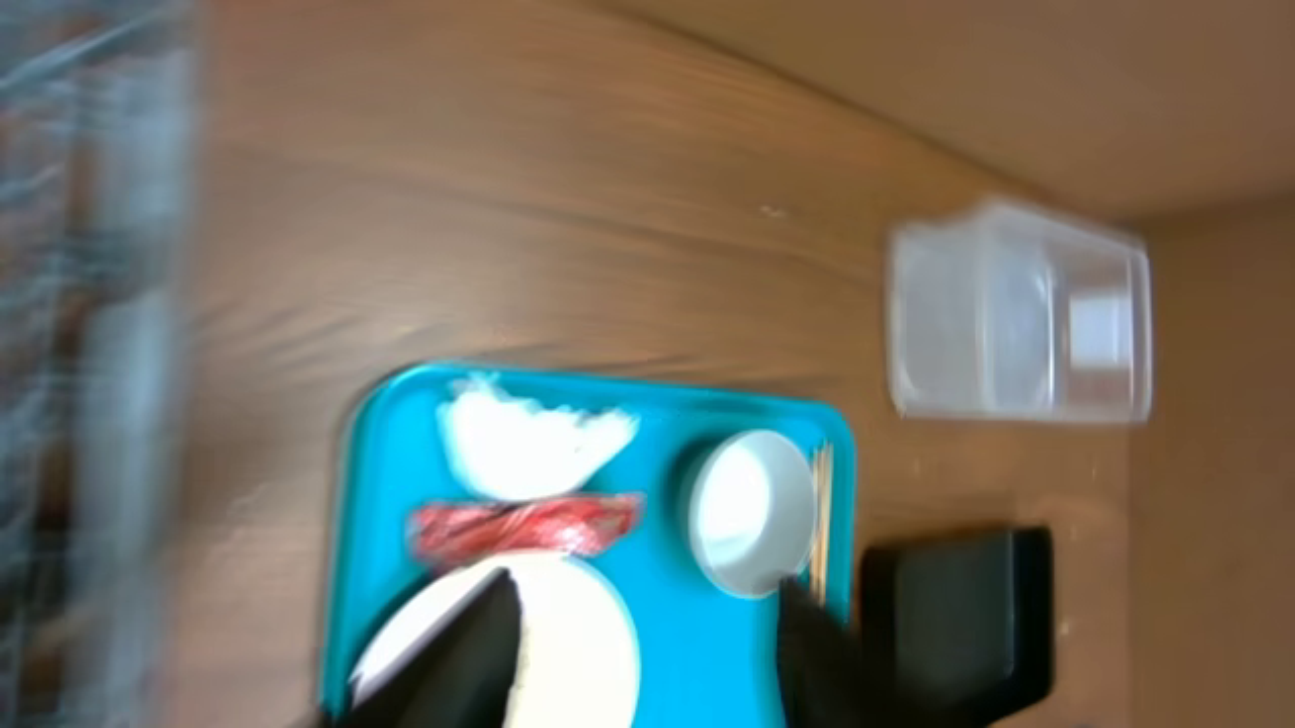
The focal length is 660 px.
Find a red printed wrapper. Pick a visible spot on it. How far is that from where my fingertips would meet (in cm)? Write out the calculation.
Where the fingertips would meet: at (642, 598), depth ~ 9.5 cm
Red printed wrapper: at (460, 532), depth ~ 39.4 cm
Ahead = object depth - fingertip depth = 39.4 - 9.5 = 29.9 cm
Right of the fingertips ~ -11.3 cm
Down from the fingertips ~ 6.7 cm
Straight-line distance = sqrt(ahead**2 + right**2 + down**2) = sqrt(29.9**2 + (-11.3)**2 + 6.7**2) = 32.7 cm
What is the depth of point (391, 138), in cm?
39.5
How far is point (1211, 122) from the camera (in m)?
0.60
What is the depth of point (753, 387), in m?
0.54
